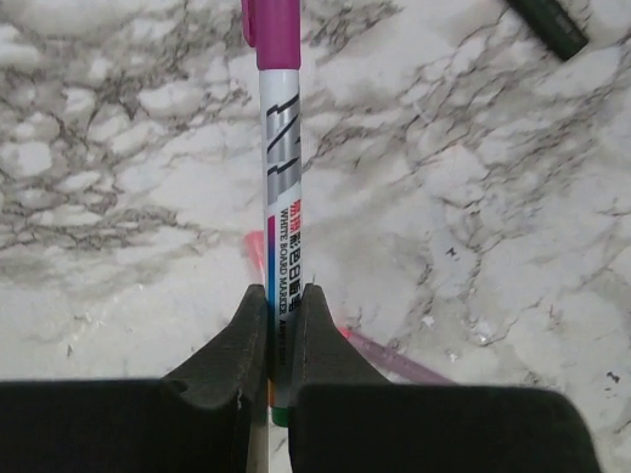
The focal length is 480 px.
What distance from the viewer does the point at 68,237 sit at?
28.2 cm

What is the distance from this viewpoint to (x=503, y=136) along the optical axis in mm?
325

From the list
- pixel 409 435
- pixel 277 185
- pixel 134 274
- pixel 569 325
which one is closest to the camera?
pixel 409 435

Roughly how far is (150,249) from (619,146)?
0.327m

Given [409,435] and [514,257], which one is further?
[514,257]

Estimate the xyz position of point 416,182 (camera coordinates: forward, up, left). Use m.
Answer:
(0.314, 0.035, -0.066)

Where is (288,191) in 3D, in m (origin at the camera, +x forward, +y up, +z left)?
(0.111, 0.010, 0.006)

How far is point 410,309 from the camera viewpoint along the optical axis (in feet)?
0.996

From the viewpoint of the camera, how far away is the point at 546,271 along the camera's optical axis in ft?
1.044

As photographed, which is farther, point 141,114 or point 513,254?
point 513,254

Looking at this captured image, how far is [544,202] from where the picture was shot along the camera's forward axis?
0.324 meters

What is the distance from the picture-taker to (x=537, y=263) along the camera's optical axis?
0.318 metres

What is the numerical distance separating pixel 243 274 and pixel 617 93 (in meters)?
0.293

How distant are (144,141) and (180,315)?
0.110m

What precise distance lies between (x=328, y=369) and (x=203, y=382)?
0.071 feet

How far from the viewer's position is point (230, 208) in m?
0.296

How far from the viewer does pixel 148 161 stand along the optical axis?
0.293 m

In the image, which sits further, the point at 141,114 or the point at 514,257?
the point at 514,257

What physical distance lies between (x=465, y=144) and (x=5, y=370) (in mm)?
316

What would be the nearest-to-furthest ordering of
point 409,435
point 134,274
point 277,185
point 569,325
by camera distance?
point 409,435 < point 277,185 < point 134,274 < point 569,325

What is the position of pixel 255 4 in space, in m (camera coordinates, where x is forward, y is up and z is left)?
(0.096, 0.047, 0.012)

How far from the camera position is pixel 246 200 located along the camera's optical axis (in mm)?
298

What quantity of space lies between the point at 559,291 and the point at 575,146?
102mm
